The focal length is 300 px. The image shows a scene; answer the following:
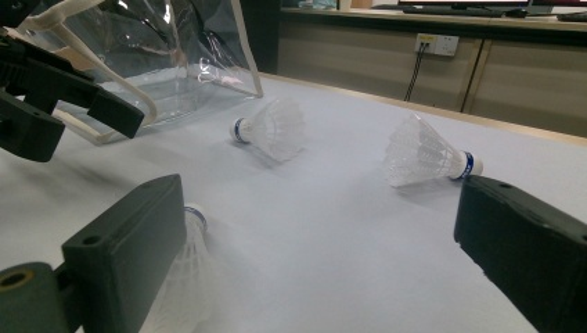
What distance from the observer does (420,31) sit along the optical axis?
134.3 centimetres

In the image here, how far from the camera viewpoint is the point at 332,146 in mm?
330

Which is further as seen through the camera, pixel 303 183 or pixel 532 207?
pixel 303 183

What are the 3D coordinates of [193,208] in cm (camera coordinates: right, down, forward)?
(-6.4, 2.7, 19.4)

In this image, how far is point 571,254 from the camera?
0.061 metres

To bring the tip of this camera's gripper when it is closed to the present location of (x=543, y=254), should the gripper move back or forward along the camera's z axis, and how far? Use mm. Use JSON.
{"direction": "back", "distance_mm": 48}

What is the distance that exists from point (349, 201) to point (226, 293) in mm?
120

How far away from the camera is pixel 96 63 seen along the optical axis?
264mm

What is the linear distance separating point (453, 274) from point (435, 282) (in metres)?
0.015

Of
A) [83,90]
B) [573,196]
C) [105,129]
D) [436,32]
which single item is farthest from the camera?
[436,32]

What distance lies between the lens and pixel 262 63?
1510 millimetres

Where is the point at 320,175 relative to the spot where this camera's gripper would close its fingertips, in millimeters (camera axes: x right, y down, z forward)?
(17, 0, 166)

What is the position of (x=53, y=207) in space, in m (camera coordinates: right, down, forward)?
(-0.185, 0.031, 0.230)

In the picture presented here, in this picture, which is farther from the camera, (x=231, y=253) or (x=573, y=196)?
(x=573, y=196)

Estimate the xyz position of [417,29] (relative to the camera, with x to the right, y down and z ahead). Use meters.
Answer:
(0.564, -0.619, 1.350)

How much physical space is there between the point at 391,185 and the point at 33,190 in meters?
0.302

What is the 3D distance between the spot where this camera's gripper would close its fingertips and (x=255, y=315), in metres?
0.087

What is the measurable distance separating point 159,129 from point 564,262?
37.4 centimetres

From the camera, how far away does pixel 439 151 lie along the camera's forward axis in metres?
0.243

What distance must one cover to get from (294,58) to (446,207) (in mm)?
1712

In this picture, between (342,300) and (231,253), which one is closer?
(342,300)

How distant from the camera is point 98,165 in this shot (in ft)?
0.936

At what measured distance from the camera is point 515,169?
0.956 feet

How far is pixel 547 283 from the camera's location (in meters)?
0.064

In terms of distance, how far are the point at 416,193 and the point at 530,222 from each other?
194 mm

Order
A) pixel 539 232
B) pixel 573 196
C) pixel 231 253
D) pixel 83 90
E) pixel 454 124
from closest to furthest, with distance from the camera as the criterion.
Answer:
1. pixel 539 232
2. pixel 231 253
3. pixel 83 90
4. pixel 573 196
5. pixel 454 124

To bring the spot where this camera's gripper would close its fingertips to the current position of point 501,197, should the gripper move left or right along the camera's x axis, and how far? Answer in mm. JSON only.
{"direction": "right", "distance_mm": 43}
